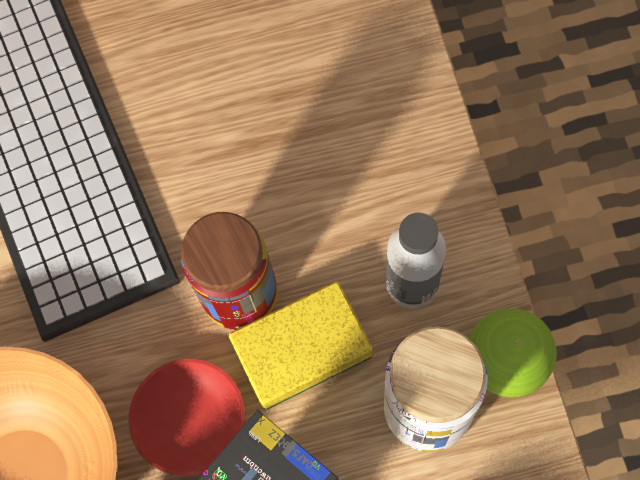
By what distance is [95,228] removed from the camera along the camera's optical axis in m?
1.016

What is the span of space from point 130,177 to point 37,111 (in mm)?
112

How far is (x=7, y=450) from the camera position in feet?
3.185

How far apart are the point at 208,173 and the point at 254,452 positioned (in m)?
0.347

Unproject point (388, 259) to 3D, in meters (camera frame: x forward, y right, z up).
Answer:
(0.916, 0.055, -0.016)

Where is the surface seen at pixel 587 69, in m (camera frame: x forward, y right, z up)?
(1.864, 0.439, 0.280)

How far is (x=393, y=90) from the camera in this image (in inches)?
41.88

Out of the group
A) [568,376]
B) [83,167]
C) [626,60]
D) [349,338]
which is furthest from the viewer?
[626,60]

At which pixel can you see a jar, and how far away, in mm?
[433,388], 822 mm

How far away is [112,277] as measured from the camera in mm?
1001

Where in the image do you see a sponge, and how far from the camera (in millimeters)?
[301, 345], 958 millimeters

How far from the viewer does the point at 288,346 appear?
0.959 meters

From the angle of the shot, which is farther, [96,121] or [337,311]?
[96,121]

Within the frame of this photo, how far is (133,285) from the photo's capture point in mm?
998

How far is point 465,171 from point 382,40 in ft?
0.504

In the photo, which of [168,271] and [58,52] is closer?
[168,271]

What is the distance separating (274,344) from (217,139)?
0.214 m

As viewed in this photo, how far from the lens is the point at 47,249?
1.012 meters

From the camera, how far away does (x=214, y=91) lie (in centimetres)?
107.1
